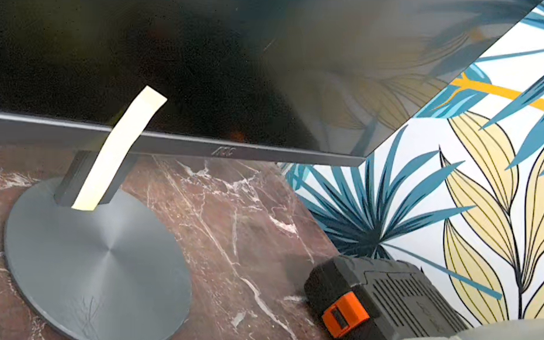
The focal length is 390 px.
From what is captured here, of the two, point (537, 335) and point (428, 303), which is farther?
point (428, 303)

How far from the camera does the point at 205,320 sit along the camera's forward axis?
0.409 m

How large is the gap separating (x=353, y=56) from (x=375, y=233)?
569mm

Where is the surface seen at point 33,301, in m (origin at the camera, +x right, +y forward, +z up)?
(-0.187, 0.269, -0.097)

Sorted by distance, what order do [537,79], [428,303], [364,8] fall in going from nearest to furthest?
[364,8]
[428,303]
[537,79]

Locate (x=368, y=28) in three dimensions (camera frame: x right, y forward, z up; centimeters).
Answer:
(5.9, 29.4, 8.7)

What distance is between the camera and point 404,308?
0.582m

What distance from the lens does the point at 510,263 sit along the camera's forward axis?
703mm

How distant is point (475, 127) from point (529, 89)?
0.081 meters

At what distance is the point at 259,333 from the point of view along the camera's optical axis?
0.458 metres

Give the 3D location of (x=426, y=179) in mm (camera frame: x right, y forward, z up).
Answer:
(260, 792, -20)

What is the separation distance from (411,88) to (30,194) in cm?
39.4

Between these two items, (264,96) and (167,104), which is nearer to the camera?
(167,104)

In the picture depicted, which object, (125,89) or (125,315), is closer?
(125,89)

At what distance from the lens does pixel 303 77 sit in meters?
0.286

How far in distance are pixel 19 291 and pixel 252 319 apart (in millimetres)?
274

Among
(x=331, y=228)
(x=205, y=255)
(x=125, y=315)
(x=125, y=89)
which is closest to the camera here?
(x=125, y=89)

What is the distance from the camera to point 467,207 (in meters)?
0.749

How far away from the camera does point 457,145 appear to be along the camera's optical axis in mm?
772

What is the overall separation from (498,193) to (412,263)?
0.168 meters

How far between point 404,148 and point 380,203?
4.12 inches

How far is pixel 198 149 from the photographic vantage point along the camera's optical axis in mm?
267

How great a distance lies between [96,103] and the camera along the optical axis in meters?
0.177
